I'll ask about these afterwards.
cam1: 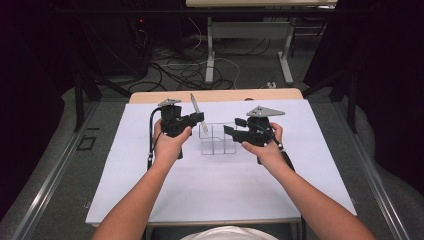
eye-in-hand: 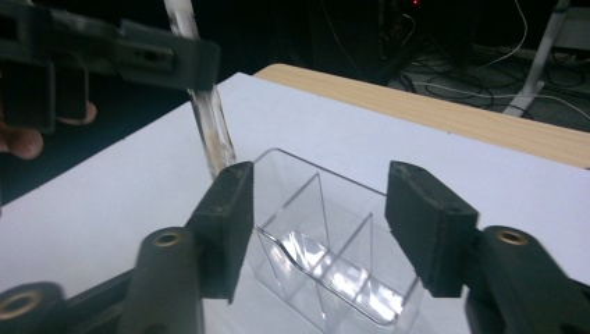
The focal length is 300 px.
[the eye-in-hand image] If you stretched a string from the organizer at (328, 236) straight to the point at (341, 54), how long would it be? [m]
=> Approx. 1.515 m.
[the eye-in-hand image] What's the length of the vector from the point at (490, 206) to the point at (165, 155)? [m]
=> Approx. 0.395 m.
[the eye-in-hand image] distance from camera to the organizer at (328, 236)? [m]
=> Approx. 0.253 m.
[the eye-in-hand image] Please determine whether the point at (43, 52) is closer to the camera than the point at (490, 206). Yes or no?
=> Yes.
